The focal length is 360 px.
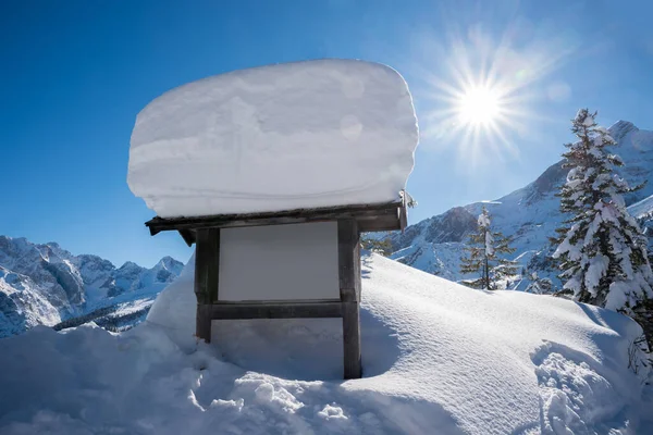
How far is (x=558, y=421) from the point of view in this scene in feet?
16.7

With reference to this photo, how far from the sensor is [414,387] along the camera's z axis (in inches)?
171

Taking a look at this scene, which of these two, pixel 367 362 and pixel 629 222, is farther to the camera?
pixel 629 222

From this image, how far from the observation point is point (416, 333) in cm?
608

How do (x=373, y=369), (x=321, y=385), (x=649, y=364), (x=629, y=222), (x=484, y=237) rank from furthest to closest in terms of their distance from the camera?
1. (x=484, y=237)
2. (x=629, y=222)
3. (x=649, y=364)
4. (x=373, y=369)
5. (x=321, y=385)

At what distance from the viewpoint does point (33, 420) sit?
2.98 m

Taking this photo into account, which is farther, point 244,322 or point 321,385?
point 244,322

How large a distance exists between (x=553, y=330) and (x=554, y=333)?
309 mm

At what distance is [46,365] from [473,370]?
521cm

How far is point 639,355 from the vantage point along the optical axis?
988cm

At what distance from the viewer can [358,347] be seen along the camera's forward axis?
5086 mm

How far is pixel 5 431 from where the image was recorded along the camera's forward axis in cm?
282

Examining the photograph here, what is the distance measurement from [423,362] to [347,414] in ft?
5.94

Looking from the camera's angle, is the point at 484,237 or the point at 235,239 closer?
the point at 235,239

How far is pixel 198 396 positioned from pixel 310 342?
2.35 metres

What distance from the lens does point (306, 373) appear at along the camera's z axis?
5246 millimetres

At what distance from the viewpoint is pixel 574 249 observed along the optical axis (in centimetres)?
1573

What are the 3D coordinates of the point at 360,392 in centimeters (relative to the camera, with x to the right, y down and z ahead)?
(39, 198, 412)

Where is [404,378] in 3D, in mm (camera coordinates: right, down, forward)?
(989, 2055, 4617)

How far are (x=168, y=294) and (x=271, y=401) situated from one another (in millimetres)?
4598

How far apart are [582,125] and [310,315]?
1744 centimetres

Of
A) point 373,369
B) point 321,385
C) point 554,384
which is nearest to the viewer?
point 321,385

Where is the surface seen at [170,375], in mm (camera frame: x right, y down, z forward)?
(-1750, 1775, 4070)
